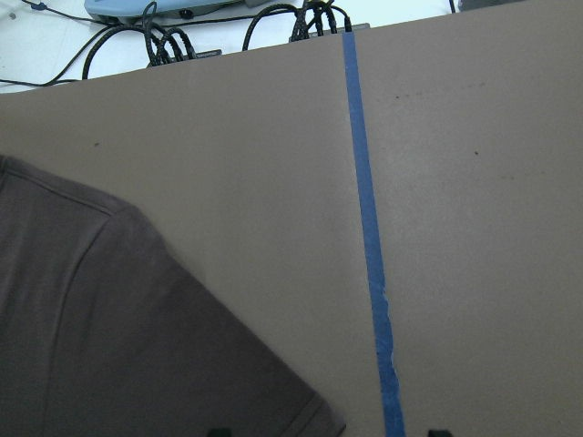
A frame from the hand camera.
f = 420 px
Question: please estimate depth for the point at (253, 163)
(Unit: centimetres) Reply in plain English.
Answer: The depth of the point at (253, 163) is 31.5 centimetres.

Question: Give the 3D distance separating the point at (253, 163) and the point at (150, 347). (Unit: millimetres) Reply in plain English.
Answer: Taking depth into account, the point at (253, 163) and the point at (150, 347) are 145 millimetres apart.

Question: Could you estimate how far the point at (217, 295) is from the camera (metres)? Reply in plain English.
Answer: The z-distance from the camera to the point at (217, 295) is 0.274 metres.

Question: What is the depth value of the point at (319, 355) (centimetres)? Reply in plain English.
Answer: The distance between the lens and the point at (319, 355) is 24.5 centimetres.

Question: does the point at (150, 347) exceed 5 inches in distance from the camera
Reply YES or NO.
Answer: YES

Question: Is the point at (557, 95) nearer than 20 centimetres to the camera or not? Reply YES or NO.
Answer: NO

